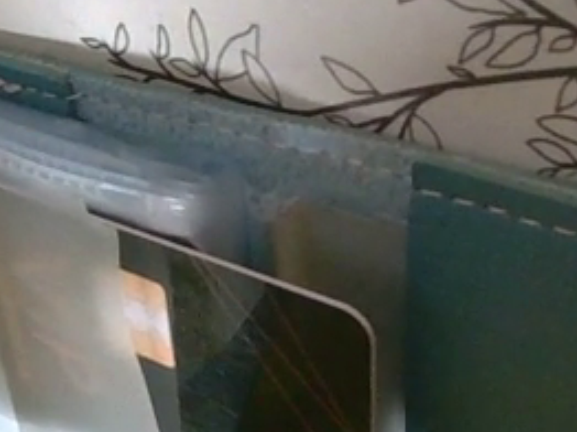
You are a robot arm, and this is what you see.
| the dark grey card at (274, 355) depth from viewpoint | 89 millimeters |
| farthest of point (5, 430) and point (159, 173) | Point (5, 430) |
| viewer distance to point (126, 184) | 91 millimeters |
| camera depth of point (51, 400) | 120 millimeters |
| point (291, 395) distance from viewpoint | 90 millimeters |
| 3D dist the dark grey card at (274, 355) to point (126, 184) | 23 millimeters |
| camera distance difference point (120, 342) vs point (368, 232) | 24 millimeters |
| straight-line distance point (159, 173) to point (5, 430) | 65 millimeters |
